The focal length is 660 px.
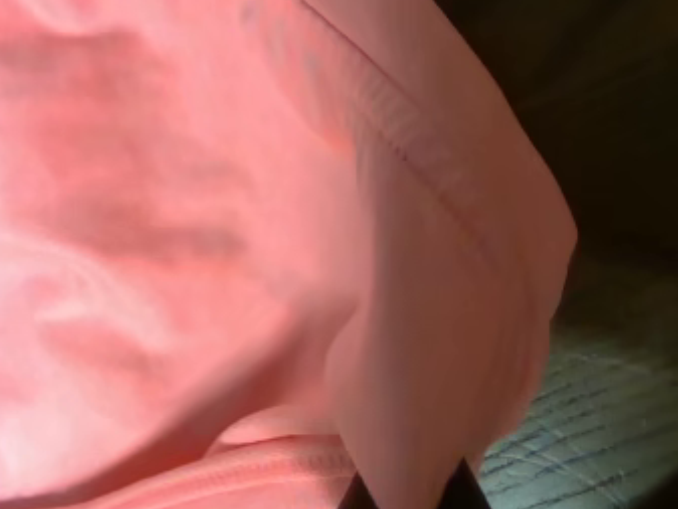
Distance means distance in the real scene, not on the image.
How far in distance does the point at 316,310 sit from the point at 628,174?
7.2cm

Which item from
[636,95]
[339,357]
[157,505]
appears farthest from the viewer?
[157,505]

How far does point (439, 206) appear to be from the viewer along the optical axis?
0.132m

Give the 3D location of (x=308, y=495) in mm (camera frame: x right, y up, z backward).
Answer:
(-6, -55, -150)

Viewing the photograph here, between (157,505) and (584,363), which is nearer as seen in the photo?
(584,363)

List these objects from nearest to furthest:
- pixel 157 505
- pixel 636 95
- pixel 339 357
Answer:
pixel 636 95, pixel 339 357, pixel 157 505

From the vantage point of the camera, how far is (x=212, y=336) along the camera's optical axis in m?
0.158

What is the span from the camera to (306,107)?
5.65 inches

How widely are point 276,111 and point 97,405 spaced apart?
0.285 ft

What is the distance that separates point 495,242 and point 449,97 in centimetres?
3.1

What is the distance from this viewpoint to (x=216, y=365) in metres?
0.158

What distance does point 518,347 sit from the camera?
0.132m

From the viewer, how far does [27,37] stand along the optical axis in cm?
16.8

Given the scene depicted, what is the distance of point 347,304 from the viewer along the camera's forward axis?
14.2 centimetres

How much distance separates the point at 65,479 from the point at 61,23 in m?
0.115

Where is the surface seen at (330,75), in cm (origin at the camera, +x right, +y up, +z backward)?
(-0.1, 3.8, -14.0)

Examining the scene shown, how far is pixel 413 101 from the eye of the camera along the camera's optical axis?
0.441ft

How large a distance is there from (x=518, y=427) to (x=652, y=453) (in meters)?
0.028

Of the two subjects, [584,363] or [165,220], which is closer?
[584,363]

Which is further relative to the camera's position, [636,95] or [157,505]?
[157,505]

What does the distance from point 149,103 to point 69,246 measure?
0.131 feet

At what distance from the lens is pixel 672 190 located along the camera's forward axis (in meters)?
0.121

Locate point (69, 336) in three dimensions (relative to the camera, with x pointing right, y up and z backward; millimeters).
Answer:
(-67, -21, -172)
